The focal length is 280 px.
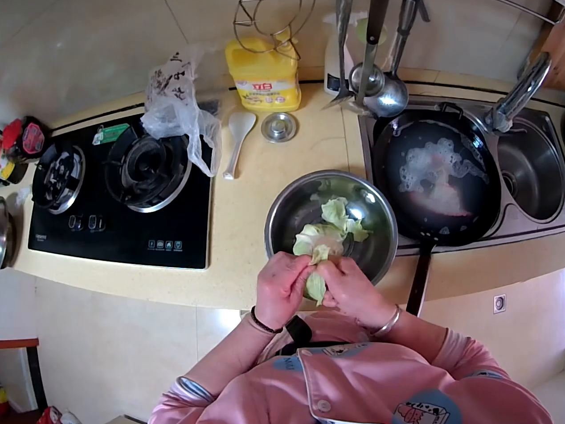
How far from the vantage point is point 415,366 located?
0.236 metres

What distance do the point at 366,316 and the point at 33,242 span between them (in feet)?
3.372

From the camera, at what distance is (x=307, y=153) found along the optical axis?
629 millimetres

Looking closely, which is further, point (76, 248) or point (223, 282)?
point (76, 248)

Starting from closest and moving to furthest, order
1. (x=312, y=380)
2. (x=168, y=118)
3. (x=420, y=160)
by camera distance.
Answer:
1. (x=312, y=380)
2. (x=168, y=118)
3. (x=420, y=160)

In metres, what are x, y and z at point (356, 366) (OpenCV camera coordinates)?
(0.082, 0.172, 0.261)

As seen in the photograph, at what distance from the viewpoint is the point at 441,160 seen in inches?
24.34

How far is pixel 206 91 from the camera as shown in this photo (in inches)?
25.26

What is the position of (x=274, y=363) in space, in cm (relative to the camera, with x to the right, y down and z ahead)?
(-0.9, 19.8, 32.0)

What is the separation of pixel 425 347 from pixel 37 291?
7.880 feet

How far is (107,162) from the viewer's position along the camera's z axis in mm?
586

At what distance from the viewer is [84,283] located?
2.032ft

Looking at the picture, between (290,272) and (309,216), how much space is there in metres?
0.237

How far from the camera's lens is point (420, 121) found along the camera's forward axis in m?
0.660

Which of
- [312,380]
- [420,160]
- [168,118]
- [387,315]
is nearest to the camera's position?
[312,380]

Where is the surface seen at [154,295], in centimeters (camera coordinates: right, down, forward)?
(-30.7, 20.5, 59.1)

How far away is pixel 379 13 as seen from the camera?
30.1cm

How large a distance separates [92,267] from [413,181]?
2.894ft

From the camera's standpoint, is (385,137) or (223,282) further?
(385,137)

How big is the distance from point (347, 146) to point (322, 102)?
13.3 cm

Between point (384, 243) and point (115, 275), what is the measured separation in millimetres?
655

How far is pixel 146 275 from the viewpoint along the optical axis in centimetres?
60.8

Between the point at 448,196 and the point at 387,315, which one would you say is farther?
the point at 448,196
